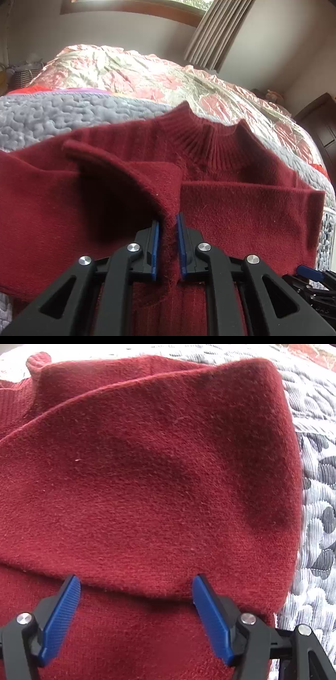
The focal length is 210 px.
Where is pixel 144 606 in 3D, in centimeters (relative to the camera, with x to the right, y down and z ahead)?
(-1.4, 6.0, 12.4)

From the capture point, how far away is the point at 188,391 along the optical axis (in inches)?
4.77

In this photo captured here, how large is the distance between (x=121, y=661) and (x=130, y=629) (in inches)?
1.04

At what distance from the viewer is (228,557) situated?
12.2 cm

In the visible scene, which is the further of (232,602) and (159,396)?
(159,396)

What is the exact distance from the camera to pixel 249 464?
11.9 cm

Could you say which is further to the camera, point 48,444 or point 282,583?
point 48,444

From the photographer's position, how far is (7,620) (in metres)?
0.12

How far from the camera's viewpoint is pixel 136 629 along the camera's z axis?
0.12 meters

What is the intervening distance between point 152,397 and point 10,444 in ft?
0.46

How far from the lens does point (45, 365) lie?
4.97 inches

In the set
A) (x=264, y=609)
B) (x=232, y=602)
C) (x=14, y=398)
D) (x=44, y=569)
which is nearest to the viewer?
(x=232, y=602)

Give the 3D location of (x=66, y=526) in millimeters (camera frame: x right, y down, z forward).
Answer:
(-74, 10, 141)

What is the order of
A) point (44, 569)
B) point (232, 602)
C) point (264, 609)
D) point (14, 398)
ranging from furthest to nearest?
point (14, 398) → point (44, 569) → point (264, 609) → point (232, 602)

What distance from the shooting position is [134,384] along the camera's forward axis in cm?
12.4

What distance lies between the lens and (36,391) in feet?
0.46

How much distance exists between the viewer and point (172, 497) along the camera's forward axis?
132 mm

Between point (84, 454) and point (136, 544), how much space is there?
0.249ft

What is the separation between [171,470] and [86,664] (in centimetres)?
15.0

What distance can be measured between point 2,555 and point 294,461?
0.759 feet

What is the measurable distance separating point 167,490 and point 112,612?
0.09 m

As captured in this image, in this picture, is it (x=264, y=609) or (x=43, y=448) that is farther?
(x=43, y=448)

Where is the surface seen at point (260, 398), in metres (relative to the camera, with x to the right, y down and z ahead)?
(0.060, -0.070, 0.107)
